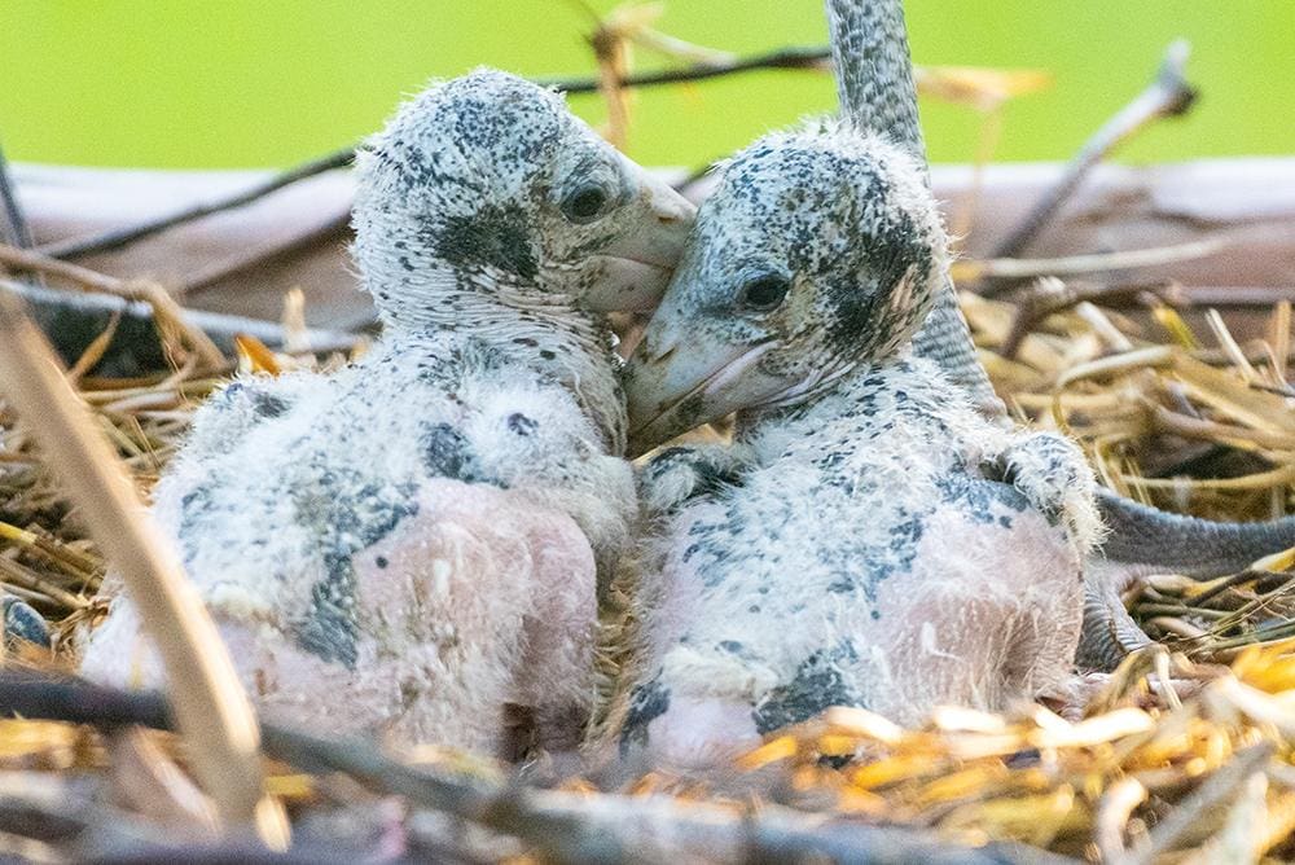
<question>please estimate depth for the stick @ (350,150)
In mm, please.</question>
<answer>Its depth is about 752 mm.</answer>
